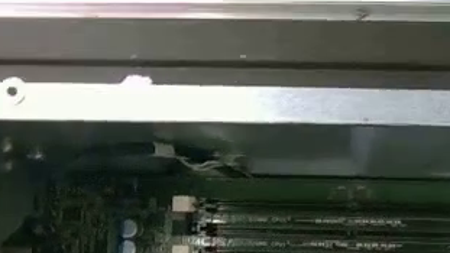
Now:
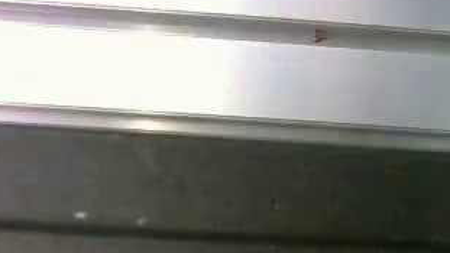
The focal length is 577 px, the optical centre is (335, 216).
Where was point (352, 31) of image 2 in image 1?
[387, 8]
